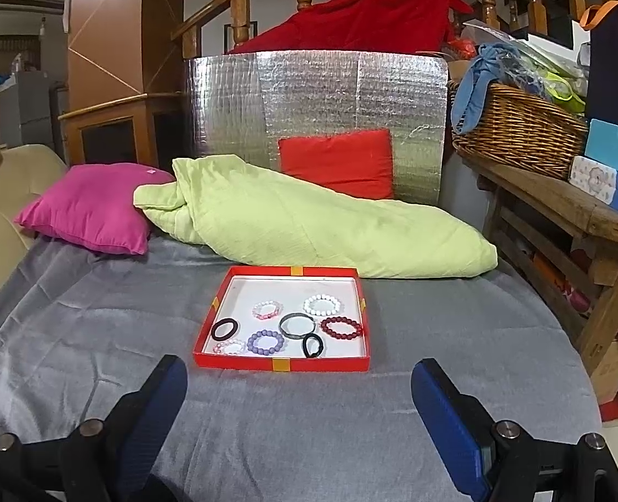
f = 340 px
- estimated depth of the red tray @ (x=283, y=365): 466 mm
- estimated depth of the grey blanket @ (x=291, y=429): 380 mm
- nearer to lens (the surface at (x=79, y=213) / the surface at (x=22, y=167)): The surface at (x=79, y=213)
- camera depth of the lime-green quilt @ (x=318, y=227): 722 mm
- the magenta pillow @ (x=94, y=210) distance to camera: 735 mm
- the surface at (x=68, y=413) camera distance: 365 mm
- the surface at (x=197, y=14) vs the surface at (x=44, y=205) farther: The surface at (x=197, y=14)
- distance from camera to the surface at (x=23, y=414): 339 mm
